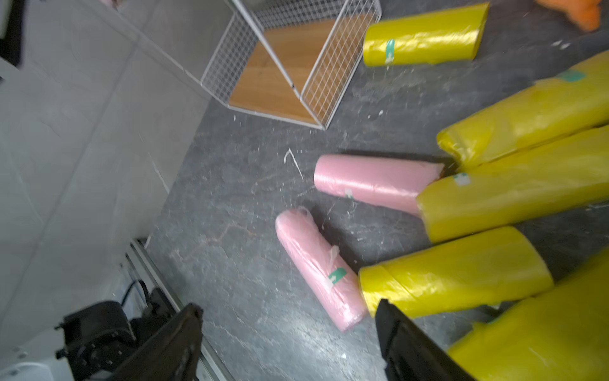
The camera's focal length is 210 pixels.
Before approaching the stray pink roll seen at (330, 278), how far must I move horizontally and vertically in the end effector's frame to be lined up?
38 millimetres right, 91 millimetres down.
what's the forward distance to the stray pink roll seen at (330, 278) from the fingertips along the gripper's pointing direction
Approx. 102 millimetres.
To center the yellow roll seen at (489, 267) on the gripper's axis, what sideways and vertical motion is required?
152 millimetres right, 36 millimetres down.
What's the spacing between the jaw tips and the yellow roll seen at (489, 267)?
Approx. 168 millimetres.
